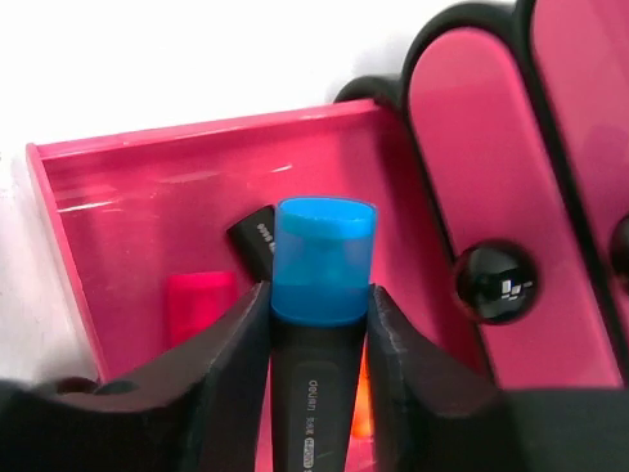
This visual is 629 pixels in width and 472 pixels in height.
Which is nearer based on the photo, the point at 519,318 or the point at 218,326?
the point at 218,326

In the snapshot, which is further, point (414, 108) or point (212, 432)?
point (414, 108)

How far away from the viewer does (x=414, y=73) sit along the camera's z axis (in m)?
0.194

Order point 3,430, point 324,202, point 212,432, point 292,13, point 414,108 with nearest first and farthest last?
point 3,430 → point 212,432 → point 324,202 → point 414,108 → point 292,13

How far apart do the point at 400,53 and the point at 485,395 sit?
271 mm

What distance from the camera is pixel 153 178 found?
0.661 ft

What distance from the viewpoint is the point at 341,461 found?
15.2 centimetres

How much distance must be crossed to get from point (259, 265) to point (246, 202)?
3.1 cm

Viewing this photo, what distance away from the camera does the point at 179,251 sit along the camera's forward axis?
20.5cm

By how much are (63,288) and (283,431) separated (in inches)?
3.99

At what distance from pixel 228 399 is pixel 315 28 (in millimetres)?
233

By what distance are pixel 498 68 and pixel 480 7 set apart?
0.021 m

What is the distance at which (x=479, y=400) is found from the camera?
70mm

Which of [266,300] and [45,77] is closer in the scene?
[266,300]

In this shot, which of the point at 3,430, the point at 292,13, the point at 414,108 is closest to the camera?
the point at 3,430

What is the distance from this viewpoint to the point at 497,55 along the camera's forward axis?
0.535 ft

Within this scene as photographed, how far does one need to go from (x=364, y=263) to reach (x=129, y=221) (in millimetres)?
108

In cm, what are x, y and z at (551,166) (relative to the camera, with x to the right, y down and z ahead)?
(7.6, -2.2, 15.7)

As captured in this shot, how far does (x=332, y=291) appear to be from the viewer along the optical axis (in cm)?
12.9

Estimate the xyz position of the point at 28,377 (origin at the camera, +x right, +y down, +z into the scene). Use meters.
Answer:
(-0.100, 0.049, 0.179)

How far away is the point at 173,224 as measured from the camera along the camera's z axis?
0.674ft

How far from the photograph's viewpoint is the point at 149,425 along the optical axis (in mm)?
56

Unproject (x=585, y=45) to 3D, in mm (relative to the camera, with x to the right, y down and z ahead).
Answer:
(75, -52, 134)
